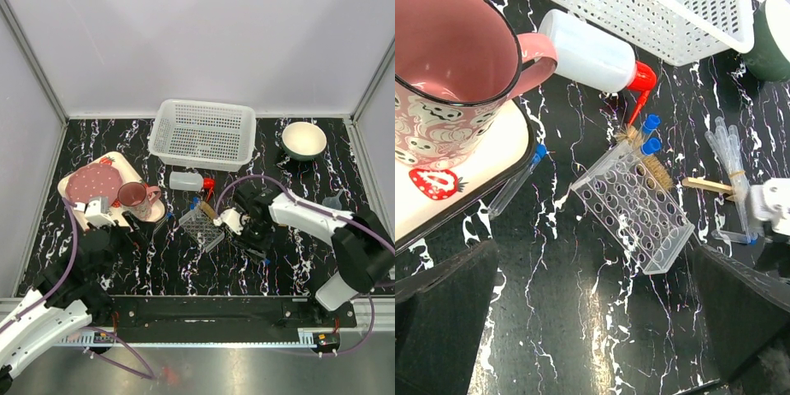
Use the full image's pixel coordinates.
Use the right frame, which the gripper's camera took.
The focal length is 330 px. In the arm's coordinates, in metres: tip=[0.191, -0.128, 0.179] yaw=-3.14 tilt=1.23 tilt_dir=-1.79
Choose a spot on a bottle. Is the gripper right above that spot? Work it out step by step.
Bottle: pixel (587, 58)
Spot straight below the gripper: (494, 279)
Error right in the image ≈ 0.061 m
Error up in the image ≈ 0.230 m
Image right, in the arm's axes = (cos(yaw), sin(yaw)) = (cos(-3.14), sin(-3.14)) = (-1.000, -0.002)
Image up, in the arm's axes = (-sin(yaw), cos(yaw)) = (0.002, -1.000)
Move = error right * image right + error up * image up = 0.061 * (-1.000, -0.002) + 0.230 * (0.002, -1.000) = (-0.061, -0.230) m
Target = tip + move = (0.191, -0.128) + (-0.061, -0.230) = (0.130, -0.358) m
Distance to move = sqrt((-0.061)^2 + (-0.230)^2) = 0.238 m
Lined up (within 0.02 m)? 0.238 >= 0.02, so no
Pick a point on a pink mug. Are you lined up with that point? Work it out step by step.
Pink mug: pixel (434, 81)
Spot straight below the gripper: (494, 279)
Error right in the image ≈ -0.075 m
Error up in the image ≈ 0.153 m
Image right, in the arm's axes = (cos(yaw), sin(yaw)) = (cos(-3.14), sin(-3.14)) = (-1.000, -0.002)
Image up, in the arm's axes = (-sin(yaw), cos(yaw)) = (0.002, -1.000)
Move = error right * image right + error up * image up = -0.075 * (-1.000, -0.002) + 0.153 * (0.002, -1.000) = (0.075, -0.153) m
Target = tip + move = (0.191, -0.128) + (0.075, -0.153) = (0.266, -0.281) m
Distance to move = sqrt(0.075^2 + (-0.153)^2) = 0.170 m
Lined up (within 0.02 m)? 0.170 >= 0.02, so no
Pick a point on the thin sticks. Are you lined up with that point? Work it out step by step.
Thin sticks: pixel (707, 183)
Spot straight below the gripper: (494, 279)
Error right in the image ≈ 0.272 m
Error up in the image ≈ 0.146 m
Image right, in the arm's axes = (cos(yaw), sin(yaw)) = (cos(-3.14), sin(-3.14)) = (-1.000, -0.002)
Image up, in the arm's axes = (-sin(yaw), cos(yaw)) = (0.002, -1.000)
Move = error right * image right + error up * image up = 0.272 * (-1.000, -0.002) + 0.146 * (0.002, -1.000) = (-0.272, -0.147) m
Target = tip + move = (0.191, -0.128) + (-0.272, -0.147) = (-0.081, -0.275) m
Distance to move = sqrt((-0.272)^2 + (-0.147)^2) = 0.309 m
Lined up (within 0.02 m)? 0.309 >= 0.02, so no
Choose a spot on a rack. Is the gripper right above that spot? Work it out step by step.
Rack: pixel (638, 218)
Spot straight below the gripper: (494, 279)
Error right in the image ≈ 0.159 m
Error up in the image ≈ 0.080 m
Image right, in the arm's axes = (cos(yaw), sin(yaw)) = (cos(-3.14), sin(-3.14)) = (-1.000, -0.002)
Image up, in the arm's axes = (-sin(yaw), cos(yaw)) = (0.002, -1.000)
Move = error right * image right + error up * image up = 0.159 * (-1.000, -0.002) + 0.080 * (0.002, -1.000) = (-0.159, -0.080) m
Target = tip + move = (0.191, -0.128) + (-0.159, -0.080) = (0.032, -0.208) m
Distance to move = sqrt((-0.159)^2 + (-0.080)^2) = 0.178 m
Lined up (within 0.02 m)? 0.178 >= 0.02, so no
